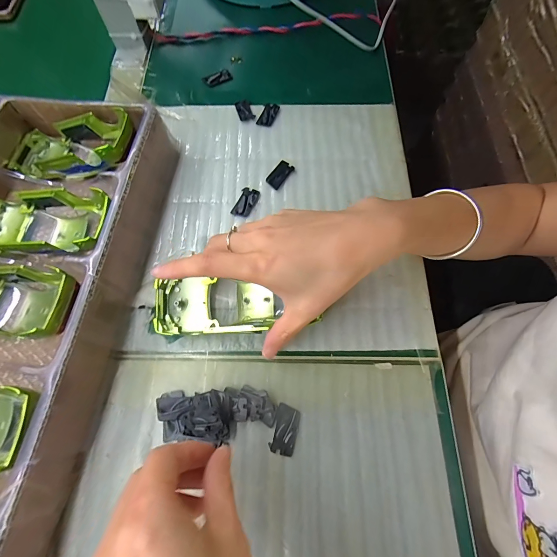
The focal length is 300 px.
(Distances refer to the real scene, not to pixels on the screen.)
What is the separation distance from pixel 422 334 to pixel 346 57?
35.0 centimetres

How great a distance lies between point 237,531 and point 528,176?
63.0 cm

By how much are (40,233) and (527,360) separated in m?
0.428

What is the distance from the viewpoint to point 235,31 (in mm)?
394

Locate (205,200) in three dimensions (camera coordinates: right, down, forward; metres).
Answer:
(-0.072, -0.077, 0.300)

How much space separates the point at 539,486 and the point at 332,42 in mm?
463

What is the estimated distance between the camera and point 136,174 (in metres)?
0.260

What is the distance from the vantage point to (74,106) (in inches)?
11.37

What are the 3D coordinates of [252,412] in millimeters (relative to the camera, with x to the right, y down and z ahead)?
(-20, 100, 224)

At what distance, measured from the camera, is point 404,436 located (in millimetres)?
227

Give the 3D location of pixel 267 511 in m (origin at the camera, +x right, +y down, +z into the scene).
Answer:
(-0.008, 0.161, 0.208)

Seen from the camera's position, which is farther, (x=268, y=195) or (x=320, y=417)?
(x=268, y=195)

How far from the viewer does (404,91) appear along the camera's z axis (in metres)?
1.231

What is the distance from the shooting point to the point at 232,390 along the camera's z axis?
0.759ft

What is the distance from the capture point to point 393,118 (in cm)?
34.1

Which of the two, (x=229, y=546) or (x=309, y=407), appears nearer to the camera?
(x=229, y=546)

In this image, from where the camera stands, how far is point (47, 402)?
0.193 metres

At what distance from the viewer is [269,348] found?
223mm

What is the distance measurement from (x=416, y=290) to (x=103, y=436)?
0.276m

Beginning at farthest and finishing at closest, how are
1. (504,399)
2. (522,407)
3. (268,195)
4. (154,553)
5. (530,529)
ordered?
(268,195) > (504,399) > (522,407) > (530,529) > (154,553)

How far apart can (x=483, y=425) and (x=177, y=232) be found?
1.033ft

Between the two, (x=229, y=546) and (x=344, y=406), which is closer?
(x=229, y=546)

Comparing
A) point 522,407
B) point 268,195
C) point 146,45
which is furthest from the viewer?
point 146,45
